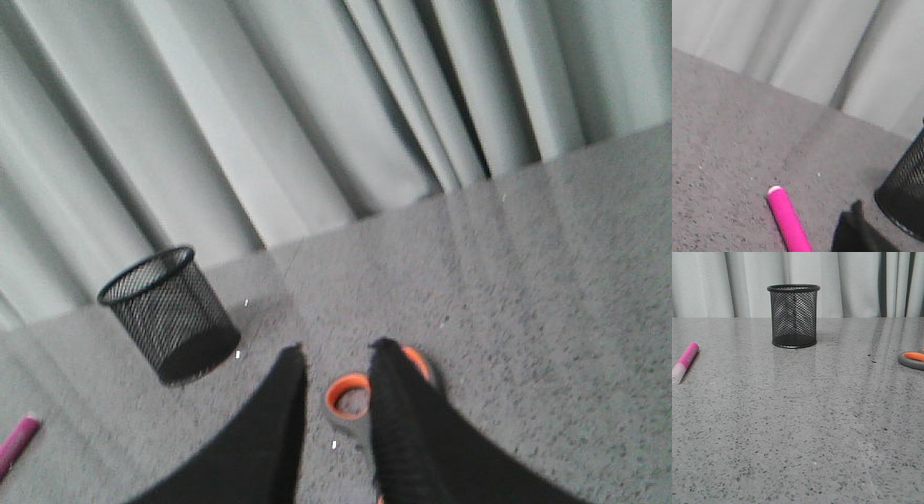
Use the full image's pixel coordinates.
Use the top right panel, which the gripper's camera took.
Operator: When you look at this picture and think about how far things are from the camera, which would you say is nearer, the spot at [888, 4] or the pen at [796, 248]?
Robot: the pen at [796, 248]
Operator: Estimate, in the real 3D scene, the distance from the pen at [796, 248] to the spot at [853, 195]. Report lengths in centimeters.
Robot: about 14.4 centimetres
Operator: the spot at [774, 183] vs the spot at [815, 52], which is further away
Robot: the spot at [815, 52]
Operator: Could you estimate how far the spot at [923, 173] is from the camera, in centimeters?
Robot: about 44.1 centimetres
Operator: From this vantage point, how far off is the spot at [853, 195], in centimeters?
Robot: about 47.4 centimetres
Operator: Based on this photo, what's the distance between the spot at [815, 52] and the spot at [763, 127], in centimeters?
Robot: about 16.1 centimetres
Operator: the camera and the spot at [905, 206] more than 100 centimetres apart? Return a boolean.
Robot: false
